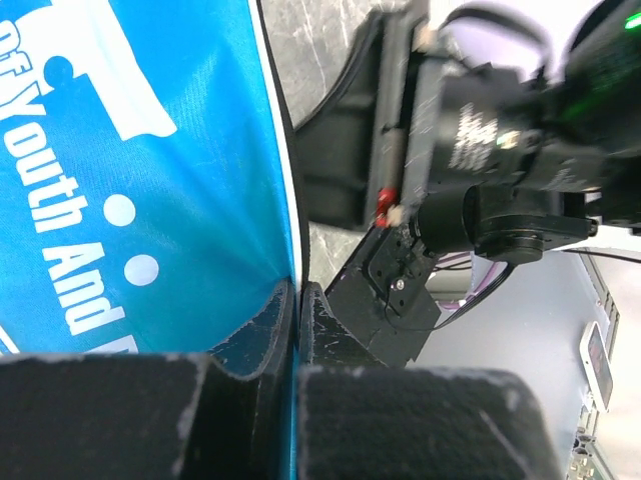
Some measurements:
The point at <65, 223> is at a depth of 15.1 centimeters.
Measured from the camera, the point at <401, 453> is 2.9 centimeters away.
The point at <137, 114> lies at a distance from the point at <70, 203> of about 4.4 centimeters.
